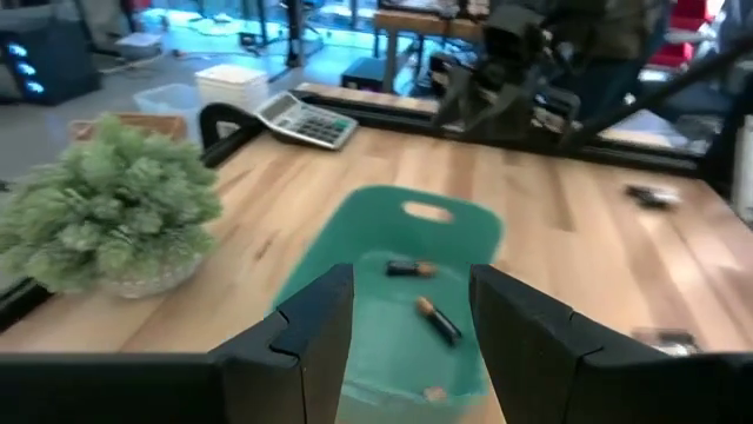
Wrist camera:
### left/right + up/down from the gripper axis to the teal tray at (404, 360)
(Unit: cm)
right 0.8 centimetres / down 15.9 centimetres

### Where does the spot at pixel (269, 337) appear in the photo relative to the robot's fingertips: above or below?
below

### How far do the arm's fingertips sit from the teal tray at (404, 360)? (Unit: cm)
~21.9 centimetres

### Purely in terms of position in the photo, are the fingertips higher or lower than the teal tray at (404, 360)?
higher

